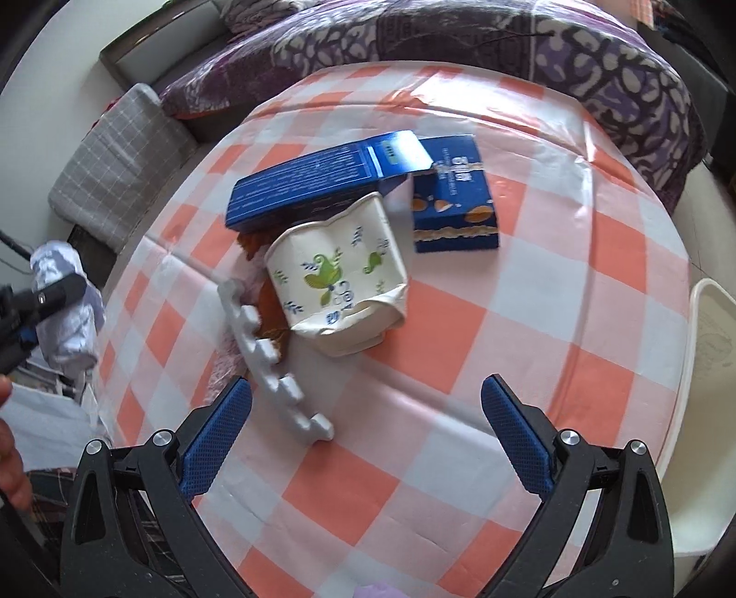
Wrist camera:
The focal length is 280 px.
(1) distance from camera to the dented paper cup at pixel x=338, y=281? Roughly is fine.
Solution: 7in
(2) From where this photo was taken, how far away is the spot at pixel x=596, y=403? Roughly is fine.
Solution: 5in
(3) Who's farther from the camera here, the spot at pixel x=194, y=118 or the spot at pixel x=450, y=114?
Solution: The spot at pixel x=194, y=118
(4) Is it the case that the spot at pixel x=155, y=456 is closer to the camera than the spot at pixel x=210, y=375?
Solution: Yes
(5) At what distance from the camera does the spot at pixel x=589, y=393 appear? Roughly is fine.
Solution: 5in
(6) In this picture, how far from the camera is the spot at pixel x=207, y=192? Roughly is fine.
Solution: 12in
(7) The spot at pixel x=194, y=118 to the dented paper cup at pixel x=338, y=281, how far? Roughly is fine.
Solution: 49in
